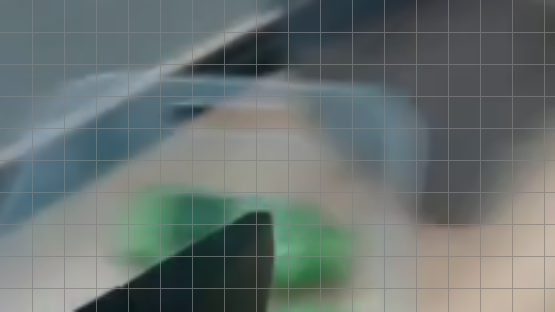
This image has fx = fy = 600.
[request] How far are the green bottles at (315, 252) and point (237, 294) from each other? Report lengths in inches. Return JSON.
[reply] {"value_in": 7.5}
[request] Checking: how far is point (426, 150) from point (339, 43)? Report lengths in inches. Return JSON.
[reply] {"value_in": 3.4}
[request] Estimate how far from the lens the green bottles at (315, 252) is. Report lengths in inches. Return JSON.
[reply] {"value_in": 10.9}
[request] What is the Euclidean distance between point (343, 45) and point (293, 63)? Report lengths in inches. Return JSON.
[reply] {"value_in": 1.4}
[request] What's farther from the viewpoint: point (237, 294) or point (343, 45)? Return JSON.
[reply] {"value": "point (343, 45)"}
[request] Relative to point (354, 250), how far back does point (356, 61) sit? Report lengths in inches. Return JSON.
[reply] {"value_in": 2.6}
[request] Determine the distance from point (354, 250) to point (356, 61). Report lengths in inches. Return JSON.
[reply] {"value_in": 4.8}
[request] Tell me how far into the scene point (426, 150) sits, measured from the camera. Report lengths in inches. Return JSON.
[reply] {"value_in": 12.4}
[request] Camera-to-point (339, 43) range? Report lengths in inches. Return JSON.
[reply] {"value_in": 13.9}
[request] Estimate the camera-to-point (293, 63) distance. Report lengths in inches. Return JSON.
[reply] {"value_in": 13.4}
